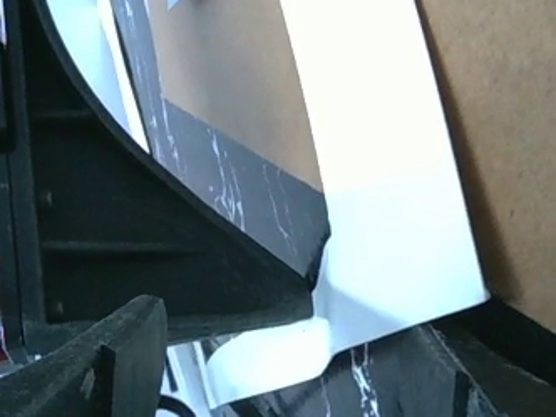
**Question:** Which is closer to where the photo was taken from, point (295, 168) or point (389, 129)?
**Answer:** Point (389, 129)

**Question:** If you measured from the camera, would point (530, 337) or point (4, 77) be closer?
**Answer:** Point (530, 337)

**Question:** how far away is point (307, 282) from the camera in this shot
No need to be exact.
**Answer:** 0.21 m

